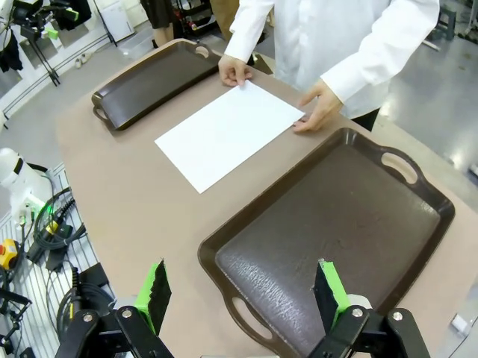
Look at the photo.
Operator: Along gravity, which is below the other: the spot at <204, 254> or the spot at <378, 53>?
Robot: The spot at <204, 254>.
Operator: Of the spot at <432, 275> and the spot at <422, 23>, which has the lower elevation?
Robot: The spot at <432, 275>.
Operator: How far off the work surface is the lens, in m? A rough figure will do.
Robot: About 0.42 metres.
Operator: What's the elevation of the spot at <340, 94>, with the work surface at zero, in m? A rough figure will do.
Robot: About 0.09 metres.
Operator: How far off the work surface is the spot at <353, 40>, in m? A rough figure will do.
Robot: About 0.13 metres.
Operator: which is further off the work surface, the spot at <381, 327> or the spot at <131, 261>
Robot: The spot at <381, 327>.
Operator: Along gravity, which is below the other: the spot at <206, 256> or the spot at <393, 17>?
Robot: The spot at <206, 256>.
